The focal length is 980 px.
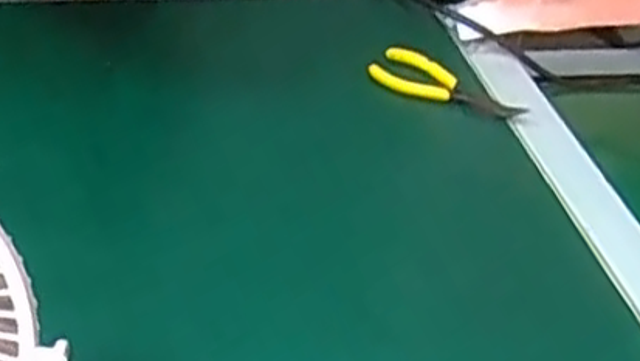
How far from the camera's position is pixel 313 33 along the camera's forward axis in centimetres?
77.7

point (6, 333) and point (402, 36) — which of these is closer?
point (6, 333)

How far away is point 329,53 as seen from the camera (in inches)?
29.81

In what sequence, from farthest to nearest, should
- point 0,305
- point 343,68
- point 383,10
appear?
point 383,10, point 343,68, point 0,305

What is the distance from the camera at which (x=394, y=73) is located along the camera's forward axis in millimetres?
744

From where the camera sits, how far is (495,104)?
29.14 inches

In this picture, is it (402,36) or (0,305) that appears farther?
(402,36)

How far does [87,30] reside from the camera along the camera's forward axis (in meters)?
0.766

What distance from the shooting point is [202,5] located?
0.810 meters

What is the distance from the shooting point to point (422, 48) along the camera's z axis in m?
0.784

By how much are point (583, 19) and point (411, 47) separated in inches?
6.32

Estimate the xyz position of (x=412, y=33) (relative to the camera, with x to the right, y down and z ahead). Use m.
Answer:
(0.075, -0.118, 0.794)

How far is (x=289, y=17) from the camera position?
792 mm

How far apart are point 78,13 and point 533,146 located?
37.7cm

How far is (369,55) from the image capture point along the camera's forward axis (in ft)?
2.496

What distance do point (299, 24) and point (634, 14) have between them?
0.943 feet

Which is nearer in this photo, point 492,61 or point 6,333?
point 6,333

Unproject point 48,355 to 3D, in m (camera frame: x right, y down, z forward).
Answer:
(-0.105, 0.068, 0.378)

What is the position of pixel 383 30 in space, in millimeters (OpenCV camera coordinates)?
(51, -121, 792)

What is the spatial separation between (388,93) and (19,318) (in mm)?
421

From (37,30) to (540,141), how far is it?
393mm

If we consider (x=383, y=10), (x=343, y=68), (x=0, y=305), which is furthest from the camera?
(x=383, y=10)

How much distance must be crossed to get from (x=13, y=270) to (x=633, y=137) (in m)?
0.651
